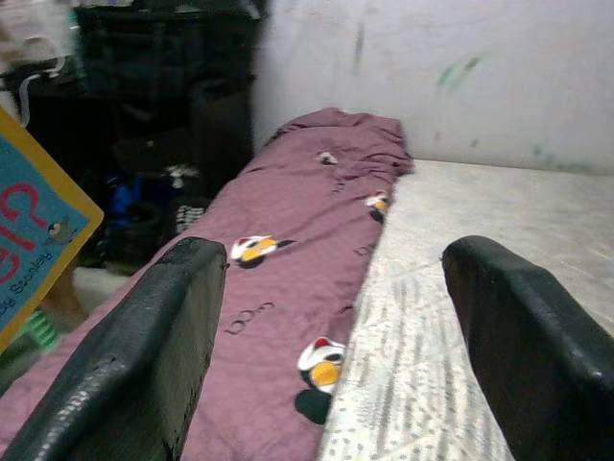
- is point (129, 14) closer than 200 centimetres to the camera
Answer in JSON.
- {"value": true}
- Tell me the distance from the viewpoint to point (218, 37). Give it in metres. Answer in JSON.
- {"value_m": 1.018}
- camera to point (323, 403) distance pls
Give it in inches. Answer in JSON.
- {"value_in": 19.5}
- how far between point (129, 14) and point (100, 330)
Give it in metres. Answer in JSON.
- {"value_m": 1.149}
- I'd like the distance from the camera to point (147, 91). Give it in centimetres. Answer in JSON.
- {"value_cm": 105.1}
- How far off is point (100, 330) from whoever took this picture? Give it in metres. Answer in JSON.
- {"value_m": 0.062}
